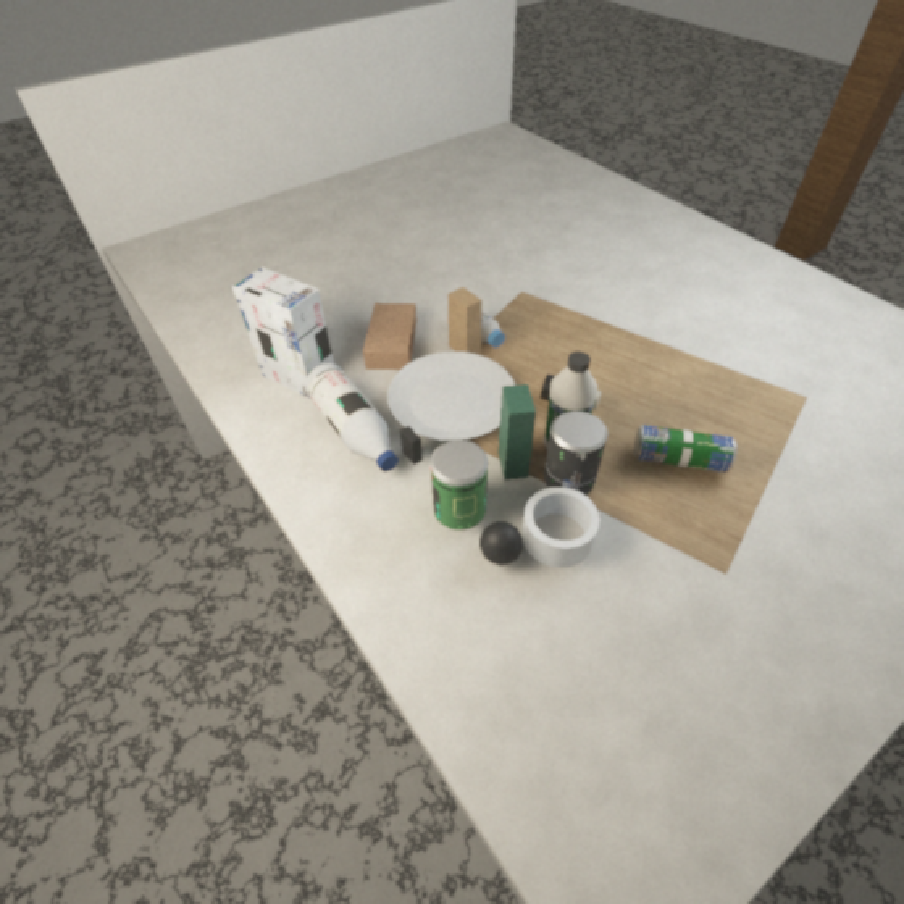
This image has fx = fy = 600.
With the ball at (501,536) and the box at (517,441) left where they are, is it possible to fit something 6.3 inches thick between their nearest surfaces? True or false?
false
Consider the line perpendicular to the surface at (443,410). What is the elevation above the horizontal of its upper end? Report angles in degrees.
90°
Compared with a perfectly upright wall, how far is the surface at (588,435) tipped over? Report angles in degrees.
90°
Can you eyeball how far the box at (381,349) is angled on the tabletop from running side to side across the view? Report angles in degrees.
87°
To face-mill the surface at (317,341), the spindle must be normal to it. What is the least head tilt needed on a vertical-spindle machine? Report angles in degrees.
90°
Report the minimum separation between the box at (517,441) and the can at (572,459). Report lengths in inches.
0.9 inches
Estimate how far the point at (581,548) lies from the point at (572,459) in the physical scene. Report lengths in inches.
4.6 inches
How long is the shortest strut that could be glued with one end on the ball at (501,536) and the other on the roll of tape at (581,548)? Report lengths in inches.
0.3 inches
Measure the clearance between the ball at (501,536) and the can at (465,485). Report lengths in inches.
1.0 inches
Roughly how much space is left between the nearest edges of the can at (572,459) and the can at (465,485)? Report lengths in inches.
3.7 inches
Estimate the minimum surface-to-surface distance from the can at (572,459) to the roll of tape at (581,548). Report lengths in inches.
0.6 inches
